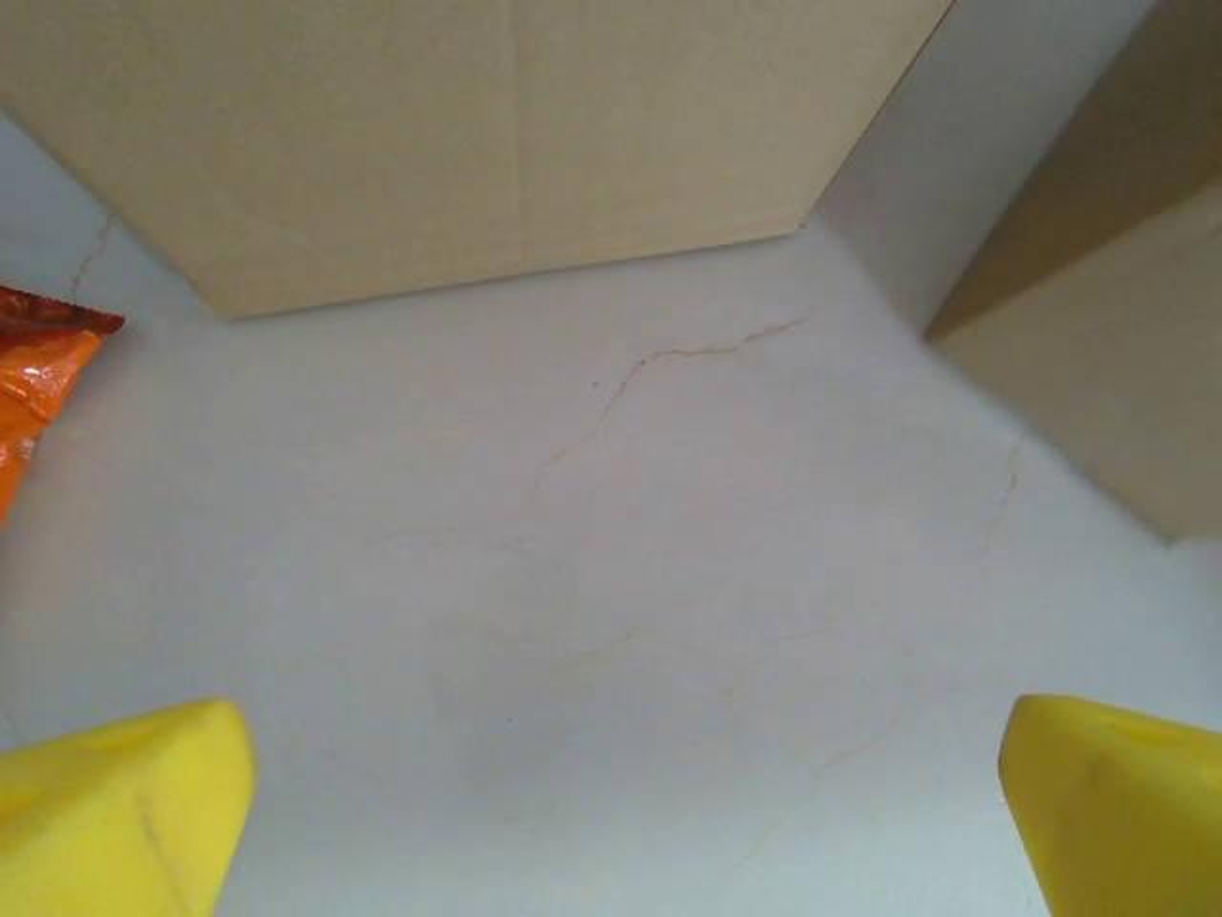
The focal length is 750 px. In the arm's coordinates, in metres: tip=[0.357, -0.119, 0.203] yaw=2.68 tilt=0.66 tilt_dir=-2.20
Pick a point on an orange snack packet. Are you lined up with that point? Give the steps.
Orange snack packet: at (48, 335)
Spot straight below the gripper: (561, 656)
Offset right in the picture ≈ -0.173 m
Offset up in the picture ≈ 0.108 m
Picture right, in the arm's axes = (cos(yaw), sin(yaw)) = (cos(2.68), sin(2.68)) = (-0.895, 0.445)
Picture up, in the arm's axes = (-sin(yaw), cos(yaw)) = (-0.445, -0.895)
Move = offset right · picture right + offset up · picture up = -0.173 · (-0.895, 0.445) + 0.108 · (-0.445, -0.895) = (0.107, -0.174) m
New position = tip + move = (0.357, -0.119) + (0.107, -0.174) = (0.464, -0.293) m
Length of the move = √(0.107² + (-0.174)²) = 0.204 m
Lined up (within 0.02 m)? 0.204 ≥ 0.02, so no
